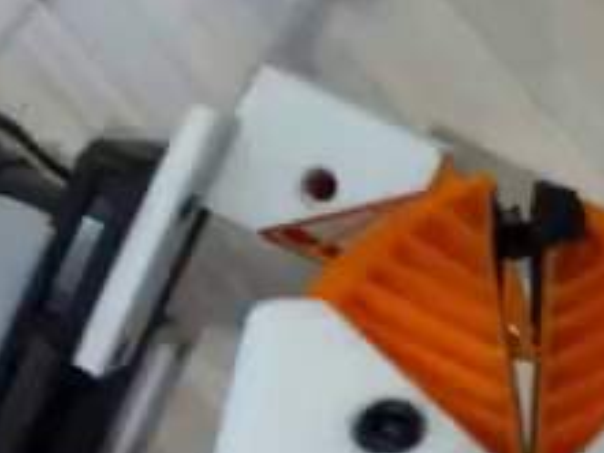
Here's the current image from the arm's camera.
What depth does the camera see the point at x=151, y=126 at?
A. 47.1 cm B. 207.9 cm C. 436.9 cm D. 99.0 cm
A

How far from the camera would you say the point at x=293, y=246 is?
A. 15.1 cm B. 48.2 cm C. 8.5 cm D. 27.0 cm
D

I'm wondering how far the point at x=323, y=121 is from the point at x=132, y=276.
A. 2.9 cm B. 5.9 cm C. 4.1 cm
B

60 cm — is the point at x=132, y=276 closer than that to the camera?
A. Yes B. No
A

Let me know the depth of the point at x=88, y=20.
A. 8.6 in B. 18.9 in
B

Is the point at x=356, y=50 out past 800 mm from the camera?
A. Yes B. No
B

